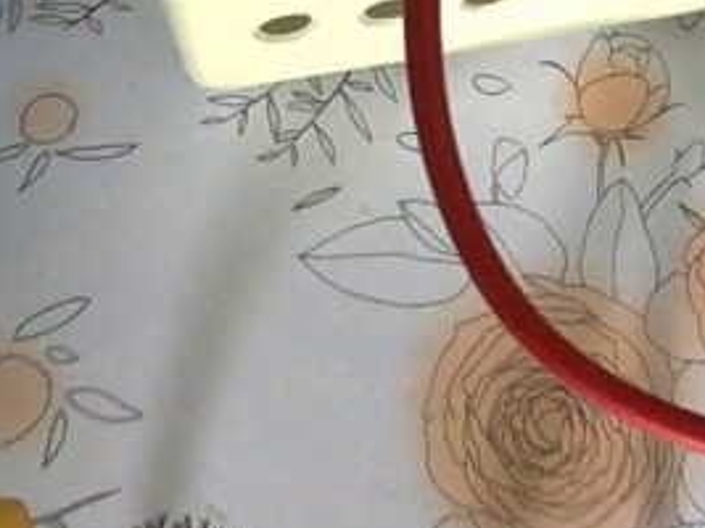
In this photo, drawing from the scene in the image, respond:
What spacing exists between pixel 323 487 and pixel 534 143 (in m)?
0.062

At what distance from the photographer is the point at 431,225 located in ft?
0.521

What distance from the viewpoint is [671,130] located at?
0.544 feet

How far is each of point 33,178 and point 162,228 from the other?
2.1cm

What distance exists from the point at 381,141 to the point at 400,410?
0.042m

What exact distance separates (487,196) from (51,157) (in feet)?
0.219

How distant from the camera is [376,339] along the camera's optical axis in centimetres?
15.4

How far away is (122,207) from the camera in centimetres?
15.6

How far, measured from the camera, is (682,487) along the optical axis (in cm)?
15.1

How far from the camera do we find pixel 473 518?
0.487ft

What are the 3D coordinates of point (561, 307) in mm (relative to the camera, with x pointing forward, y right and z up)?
(157, 32, -7)

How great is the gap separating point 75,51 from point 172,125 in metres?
0.020

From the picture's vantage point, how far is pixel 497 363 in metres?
0.154

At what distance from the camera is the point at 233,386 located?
151mm

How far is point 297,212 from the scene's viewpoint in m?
0.158

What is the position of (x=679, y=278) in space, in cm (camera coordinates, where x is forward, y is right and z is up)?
(15.9, 5.2, -0.2)

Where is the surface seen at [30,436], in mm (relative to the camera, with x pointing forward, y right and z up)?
(147, -44, -23)

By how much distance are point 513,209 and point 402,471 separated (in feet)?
0.142
